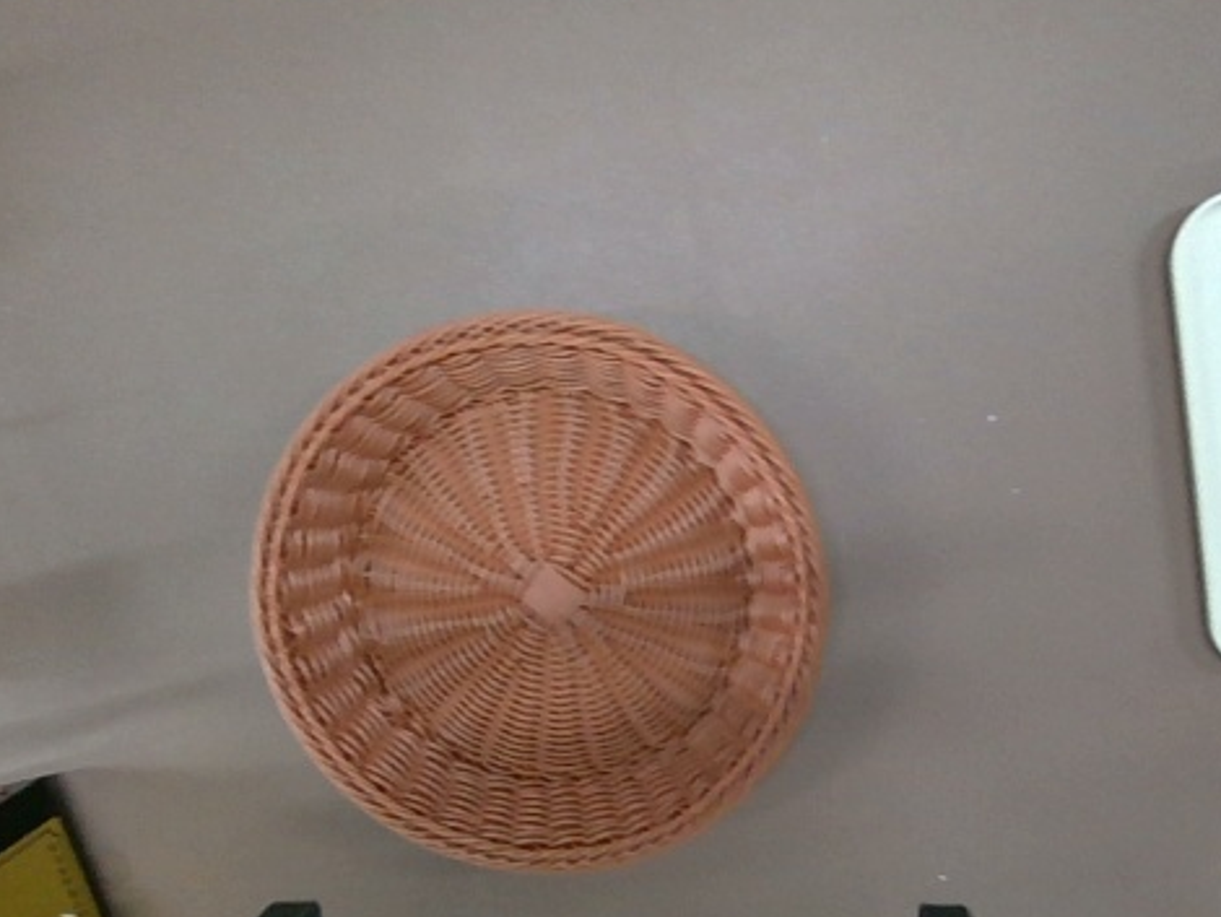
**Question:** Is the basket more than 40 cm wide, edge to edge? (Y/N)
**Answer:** N

